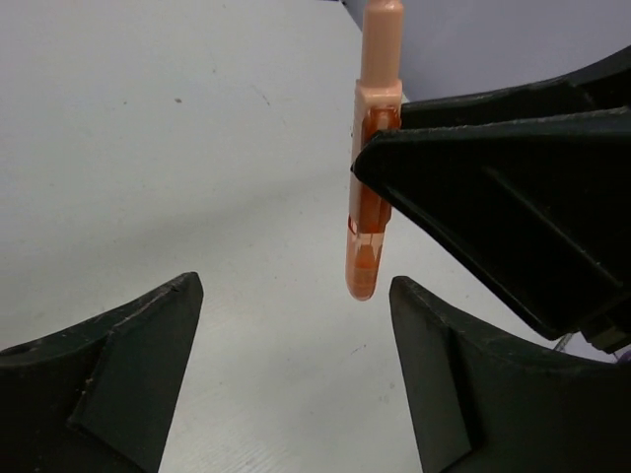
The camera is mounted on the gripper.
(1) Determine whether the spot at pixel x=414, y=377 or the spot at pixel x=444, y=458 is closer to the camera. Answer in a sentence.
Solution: For the spot at pixel x=414, y=377 versus the spot at pixel x=444, y=458, closer to the camera is the spot at pixel x=444, y=458.
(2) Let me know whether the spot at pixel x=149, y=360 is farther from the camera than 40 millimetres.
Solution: yes
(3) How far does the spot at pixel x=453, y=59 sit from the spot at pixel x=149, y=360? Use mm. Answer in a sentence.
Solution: Between the spot at pixel x=149, y=360 and the spot at pixel x=453, y=59, the distance is 677 millimetres.
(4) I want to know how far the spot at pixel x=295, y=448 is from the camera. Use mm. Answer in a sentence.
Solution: The distance from the camera to the spot at pixel x=295, y=448 comes out to 325 millimetres.
